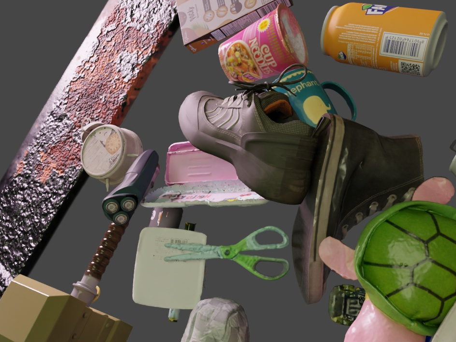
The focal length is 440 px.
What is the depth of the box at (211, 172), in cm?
64.9
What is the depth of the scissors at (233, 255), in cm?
59.6
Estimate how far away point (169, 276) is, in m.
0.596
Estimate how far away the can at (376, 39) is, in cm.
57.9
